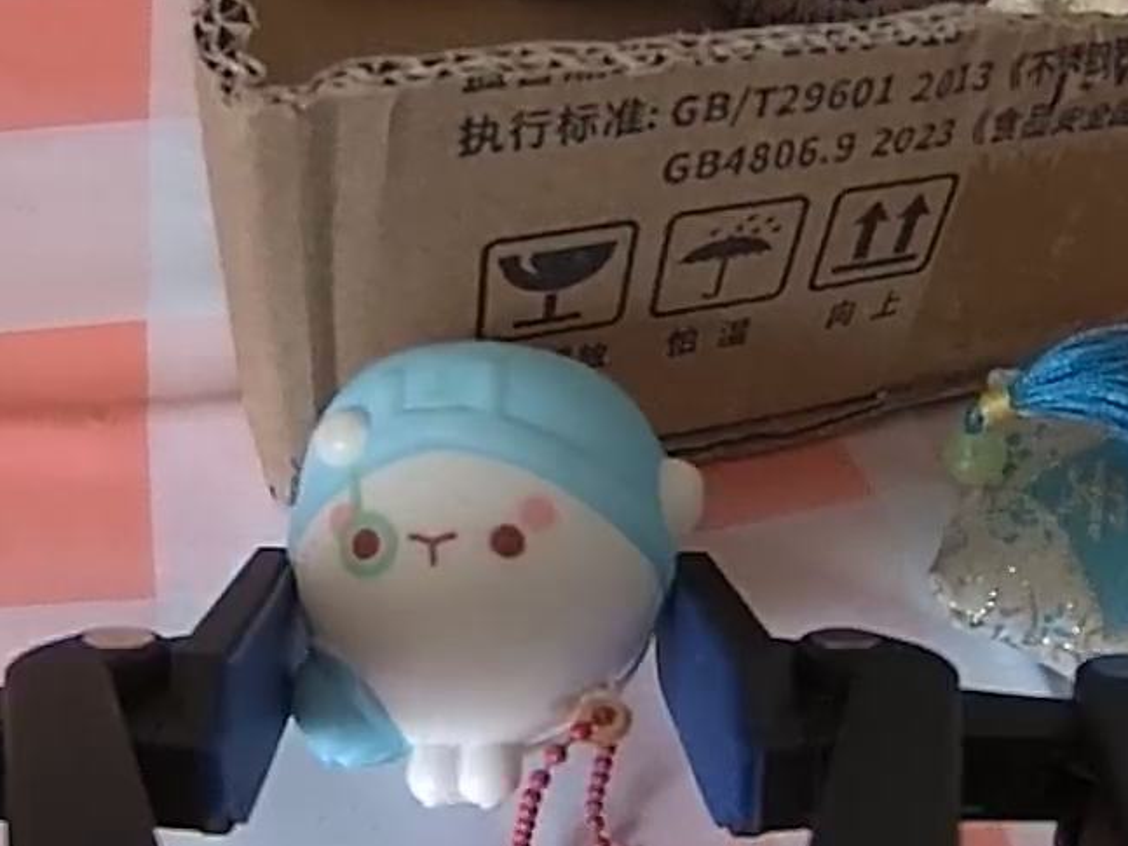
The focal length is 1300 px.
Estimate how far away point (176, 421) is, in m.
0.201
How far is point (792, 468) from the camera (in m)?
0.201
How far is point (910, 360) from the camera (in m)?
0.199
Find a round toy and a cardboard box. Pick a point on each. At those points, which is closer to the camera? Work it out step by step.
Round toy: at (485, 520), depth ≈ 12.8 cm
Cardboard box: at (785, 229), depth ≈ 16.9 cm
Depths: 12.8 < 16.9
Closer: round toy
